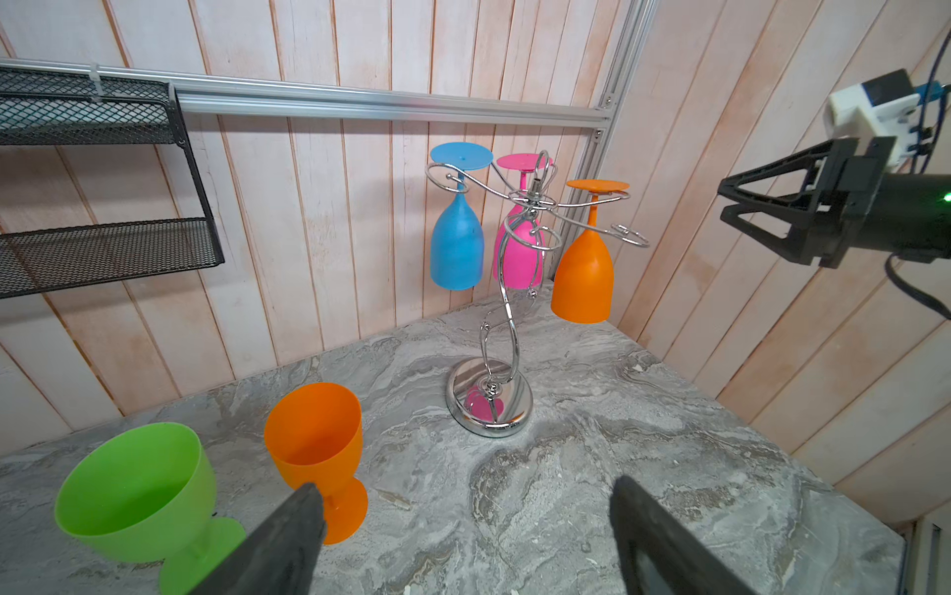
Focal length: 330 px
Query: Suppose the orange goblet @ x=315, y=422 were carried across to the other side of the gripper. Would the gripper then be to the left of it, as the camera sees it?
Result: Yes.
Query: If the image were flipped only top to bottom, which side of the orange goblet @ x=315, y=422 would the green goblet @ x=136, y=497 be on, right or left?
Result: Left.
